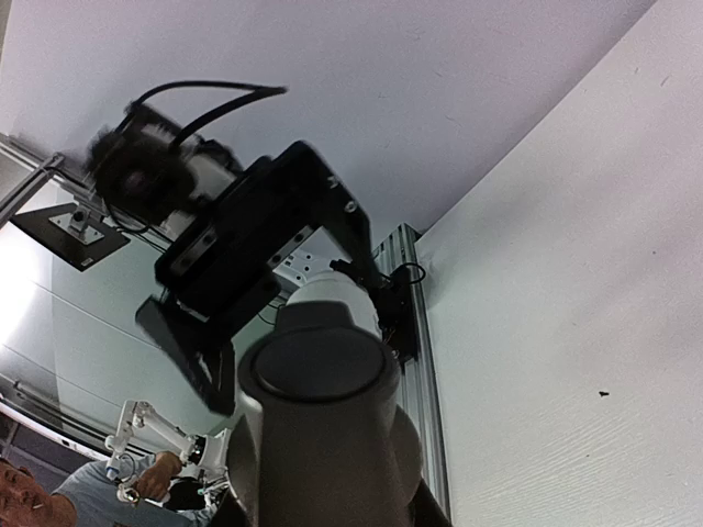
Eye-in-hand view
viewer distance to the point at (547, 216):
0.459 meters
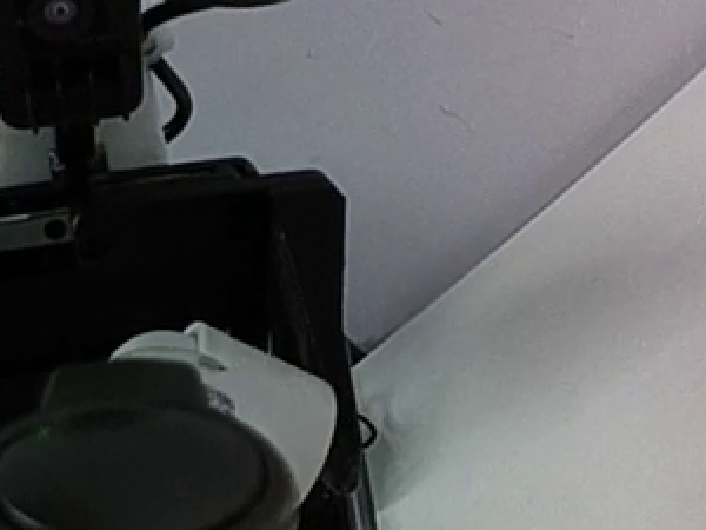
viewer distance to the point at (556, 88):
0.653 meters
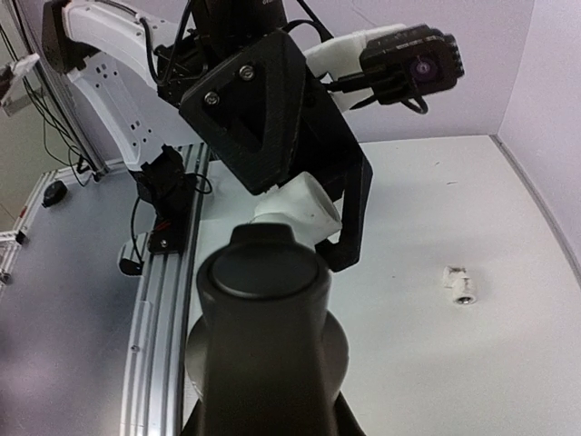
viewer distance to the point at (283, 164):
0.108 meters
